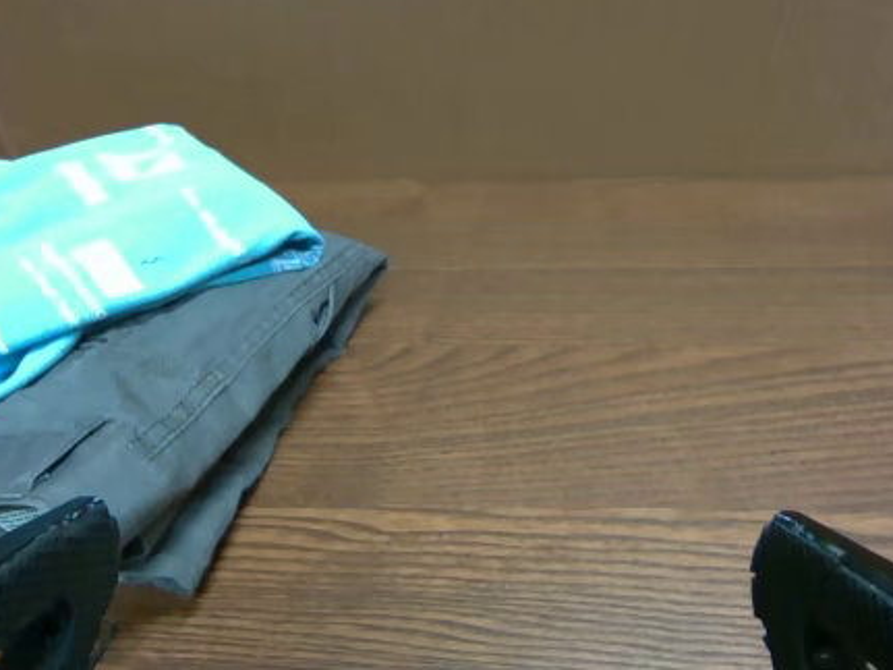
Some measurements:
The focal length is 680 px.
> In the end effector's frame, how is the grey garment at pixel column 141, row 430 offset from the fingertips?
4.4 in left / 3.3 in down / 5.2 in forward
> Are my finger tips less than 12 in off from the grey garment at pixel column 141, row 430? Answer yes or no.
yes
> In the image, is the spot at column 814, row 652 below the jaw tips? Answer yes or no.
yes
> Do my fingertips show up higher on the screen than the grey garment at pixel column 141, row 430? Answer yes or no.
no
